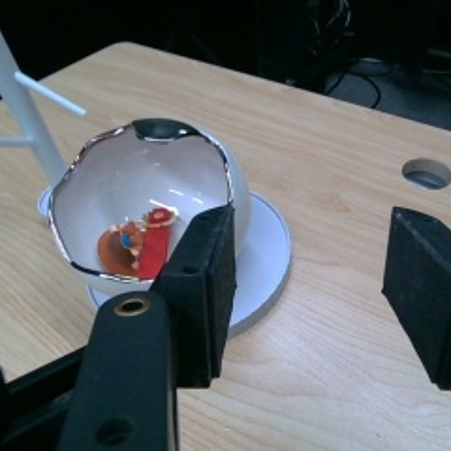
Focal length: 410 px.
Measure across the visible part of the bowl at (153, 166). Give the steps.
Actual span ≈ 13.0 cm
Edges: (54, 238), (238, 166)
Span in pixels = √((238 − 54)² + (238 − 166)²) = 198 px
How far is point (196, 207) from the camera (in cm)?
33.7
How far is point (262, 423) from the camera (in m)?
0.256
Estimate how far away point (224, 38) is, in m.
1.383
